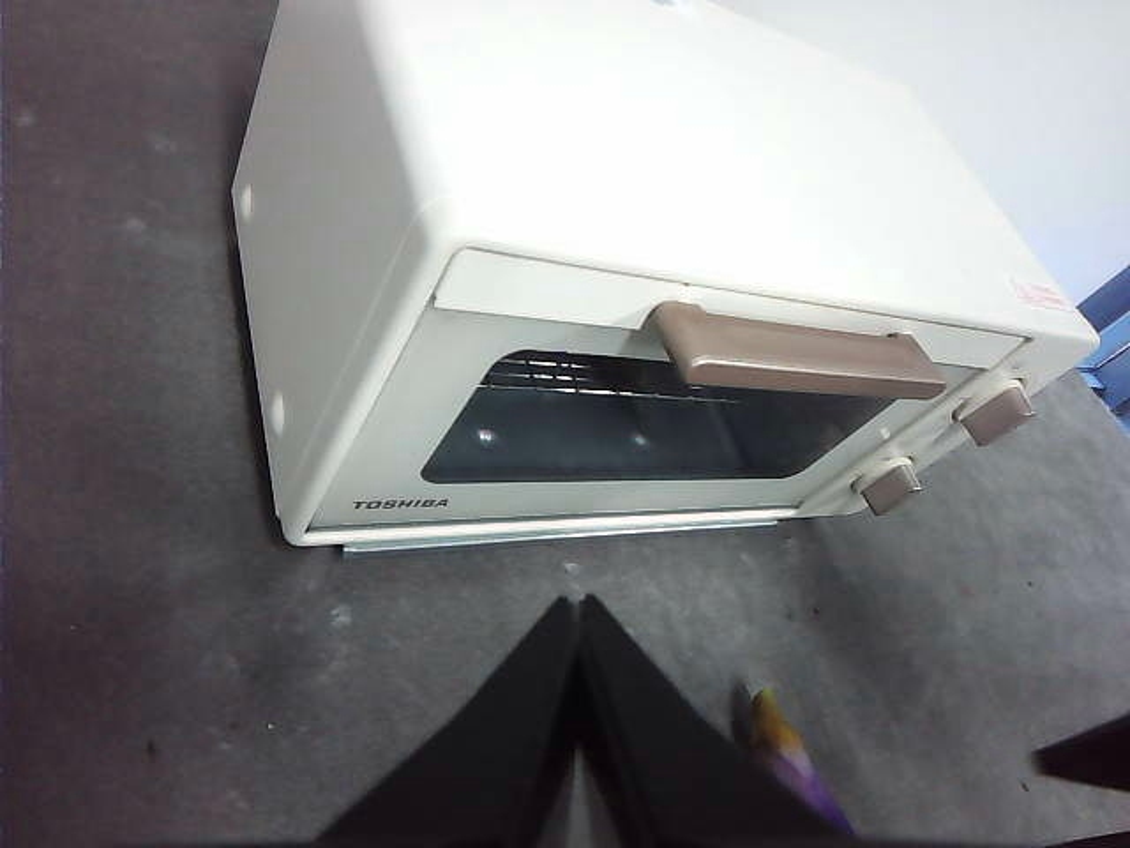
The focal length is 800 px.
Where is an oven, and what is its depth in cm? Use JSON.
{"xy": [583, 214], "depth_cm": 23.8}
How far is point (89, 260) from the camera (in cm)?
39.2
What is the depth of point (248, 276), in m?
0.387
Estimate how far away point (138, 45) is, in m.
0.499
